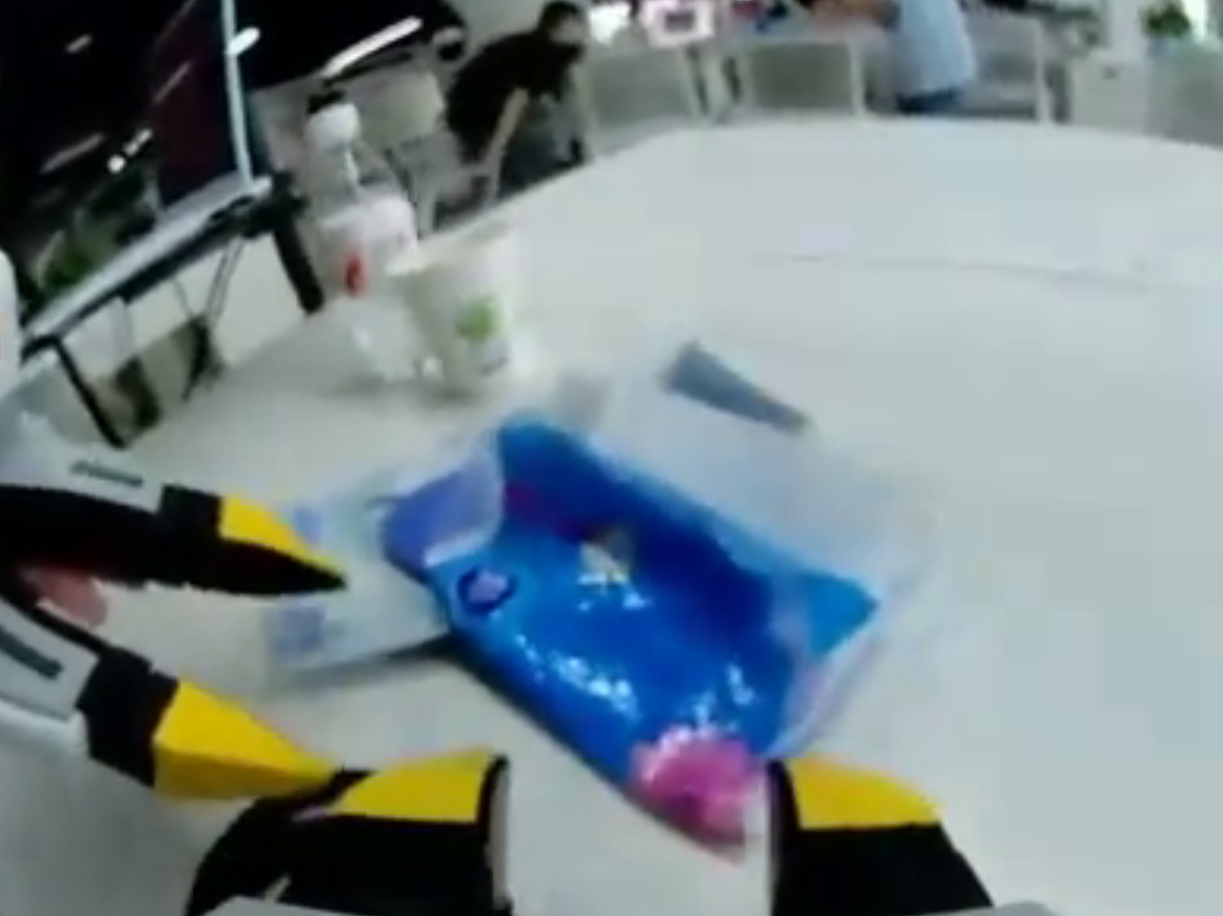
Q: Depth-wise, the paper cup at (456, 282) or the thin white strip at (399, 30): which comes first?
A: Of the two, the paper cup at (456, 282) and the thin white strip at (399, 30), the one nearest the camera is the paper cup.
